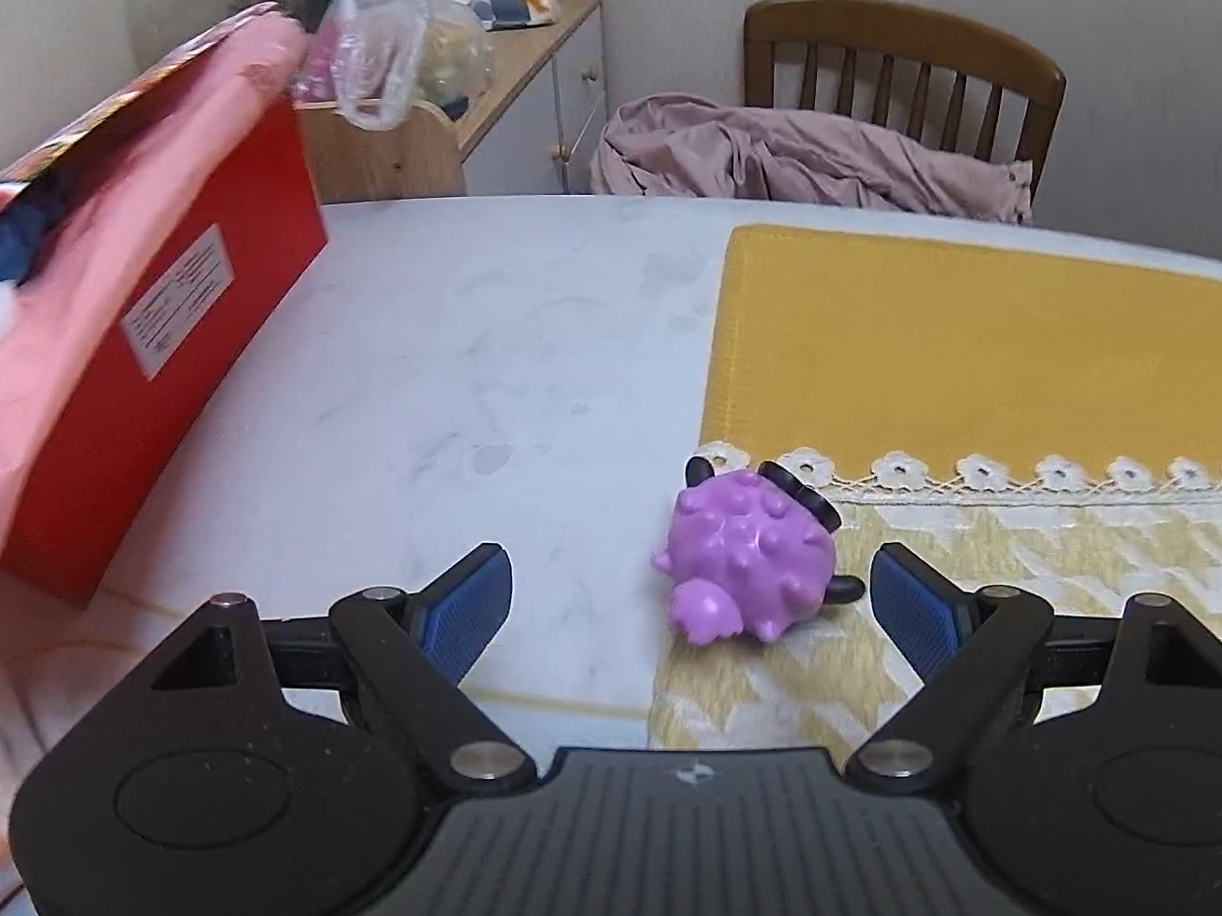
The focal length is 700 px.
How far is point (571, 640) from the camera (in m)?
0.209
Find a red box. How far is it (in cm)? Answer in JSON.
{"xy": [120, 424], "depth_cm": 22.2}
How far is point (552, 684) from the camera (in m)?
0.197
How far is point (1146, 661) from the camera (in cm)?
7.1
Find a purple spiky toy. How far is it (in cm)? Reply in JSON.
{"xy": [747, 559], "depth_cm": 18.2}
